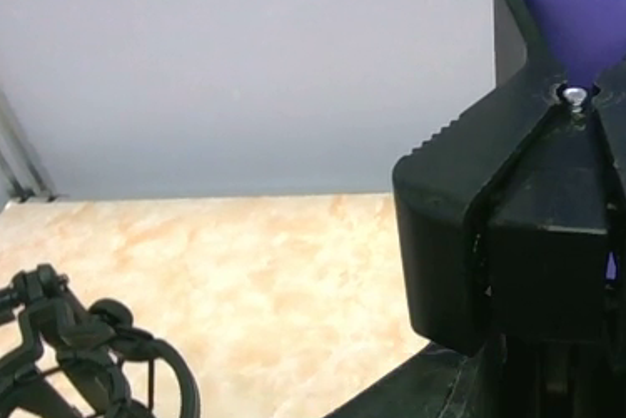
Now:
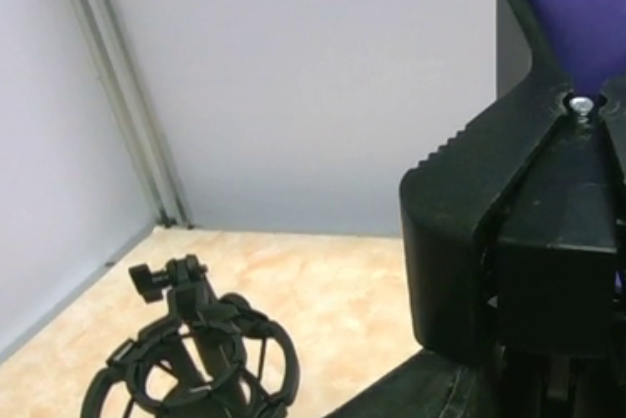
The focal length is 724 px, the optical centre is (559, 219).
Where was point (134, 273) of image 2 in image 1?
out of view
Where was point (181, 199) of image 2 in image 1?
[35, 166]
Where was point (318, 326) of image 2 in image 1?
[217, 306]
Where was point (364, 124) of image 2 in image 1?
[246, 70]
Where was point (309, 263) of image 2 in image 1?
[199, 232]
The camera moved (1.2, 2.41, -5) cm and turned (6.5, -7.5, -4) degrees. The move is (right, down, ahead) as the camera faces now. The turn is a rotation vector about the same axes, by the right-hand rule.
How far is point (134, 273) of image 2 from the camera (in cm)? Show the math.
Match in image 1: out of view, so can't triangulate
Depth by eye ≈ 38.7 cm
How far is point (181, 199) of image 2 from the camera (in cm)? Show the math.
Match in image 1: (35, 166)
Lens distortion: too large to triangulate
Depth by eye ≈ 88.6 cm
